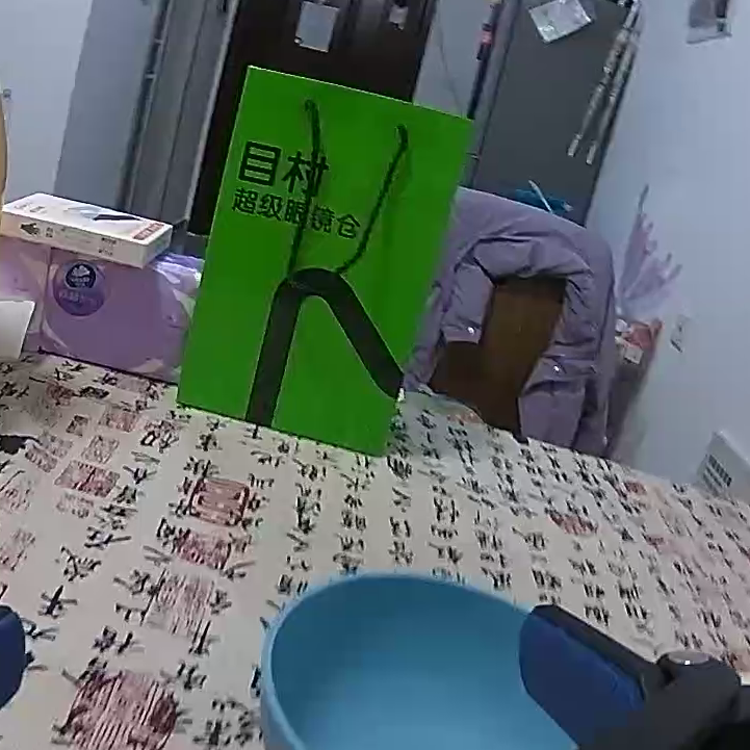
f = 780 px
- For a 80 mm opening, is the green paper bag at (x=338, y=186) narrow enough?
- no
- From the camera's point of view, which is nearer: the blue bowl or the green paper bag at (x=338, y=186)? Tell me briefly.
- The blue bowl, I think.
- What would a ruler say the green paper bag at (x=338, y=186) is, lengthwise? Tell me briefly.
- I'd guess 274 mm.
